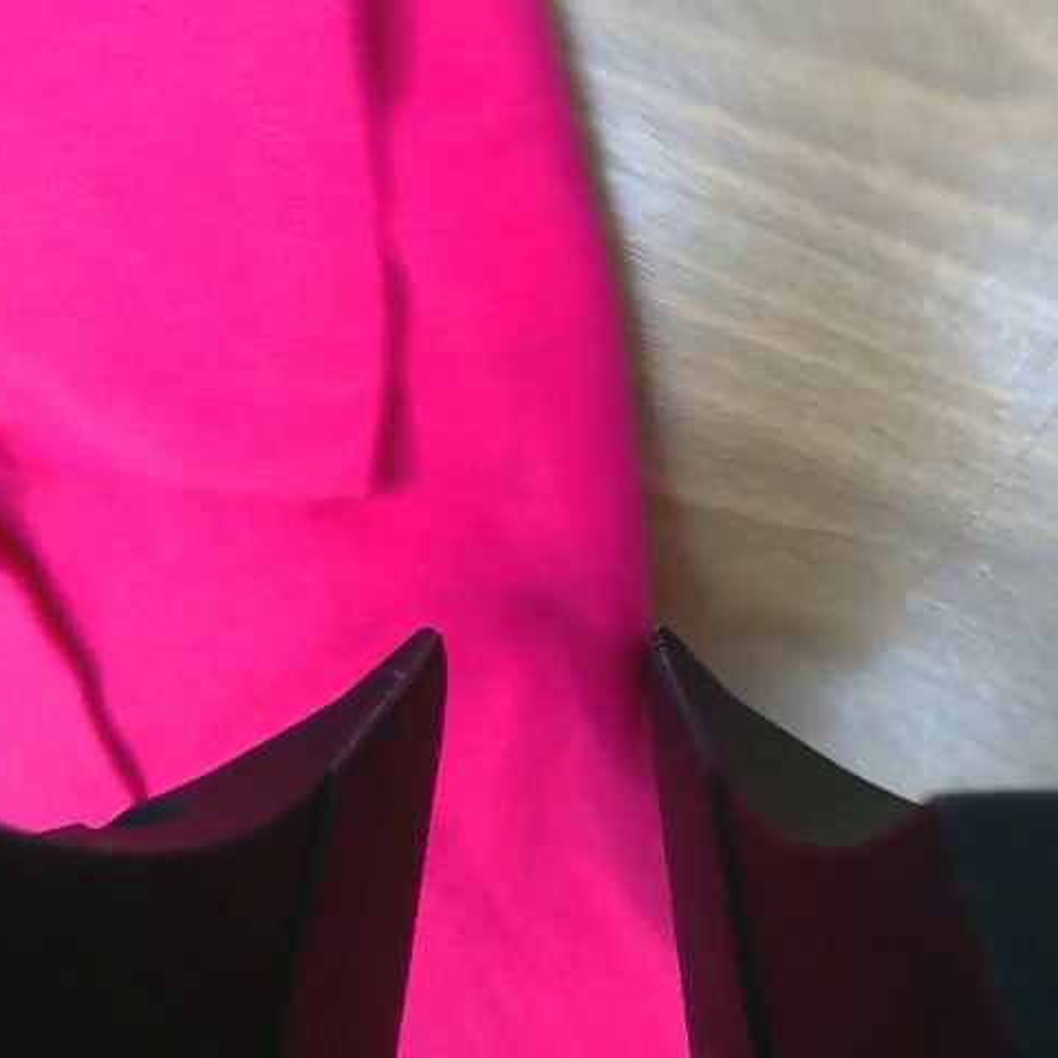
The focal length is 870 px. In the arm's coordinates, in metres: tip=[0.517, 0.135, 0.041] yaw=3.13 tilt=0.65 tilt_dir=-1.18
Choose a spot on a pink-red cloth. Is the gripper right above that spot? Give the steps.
Pink-red cloth: at (250, 391)
Spot straight below the gripper: (568, 616)
Error right in the picture ≈ -0.063 m
Error up in the picture ≈ 0.041 m
Picture right, in the arm's axes = (cos(yaw), sin(yaw)) = (cos(3.13), sin(3.13)) = (-1.000, 0.012)
Picture up, in the arm's axes = (-sin(yaw), cos(yaw)) = (-0.012, -1.000)
Move = error right × picture right + error up × picture up = -0.063 × (-1.000, 0.012) + 0.041 × (-0.012, -1.000) = (0.063, -0.042) m
Target = tip + move = (0.517, 0.135) + (0.063, -0.042) = (0.580, 0.093) m
Length of the move = √(0.063² + (-0.042)²) = 0.076 m
Lined up (within 0.02 m)? 0.076 ≥ 0.02, so no
